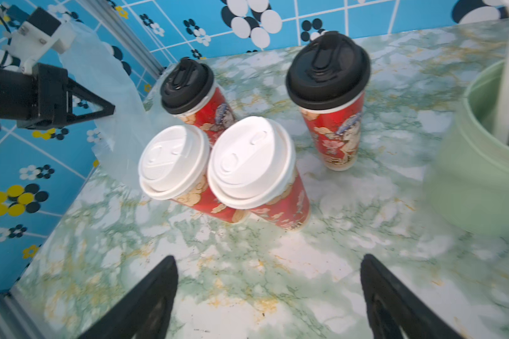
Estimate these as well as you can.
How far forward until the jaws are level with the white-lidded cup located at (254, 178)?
3.3 in
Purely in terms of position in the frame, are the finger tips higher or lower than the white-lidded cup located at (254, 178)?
lower
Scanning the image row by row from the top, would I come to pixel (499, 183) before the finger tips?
yes
